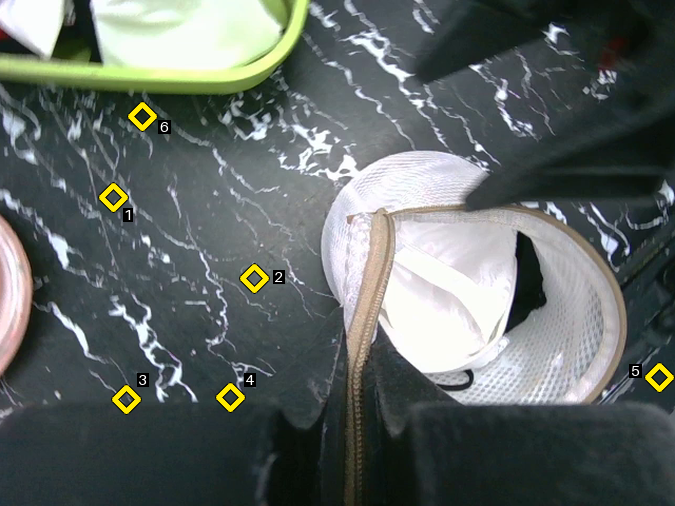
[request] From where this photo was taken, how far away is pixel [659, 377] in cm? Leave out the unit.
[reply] 41.5
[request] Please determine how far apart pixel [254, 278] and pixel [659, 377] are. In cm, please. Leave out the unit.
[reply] 39.2
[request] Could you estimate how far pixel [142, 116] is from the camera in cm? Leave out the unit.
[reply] 39.6
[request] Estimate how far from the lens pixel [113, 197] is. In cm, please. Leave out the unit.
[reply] 39.1
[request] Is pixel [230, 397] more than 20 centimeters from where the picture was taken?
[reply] yes
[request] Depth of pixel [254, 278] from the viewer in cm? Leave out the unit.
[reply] 39.5
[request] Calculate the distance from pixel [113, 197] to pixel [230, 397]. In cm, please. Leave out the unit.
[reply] 19.5
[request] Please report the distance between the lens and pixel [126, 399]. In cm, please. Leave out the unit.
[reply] 38.3
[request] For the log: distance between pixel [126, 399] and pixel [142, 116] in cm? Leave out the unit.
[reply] 23.7
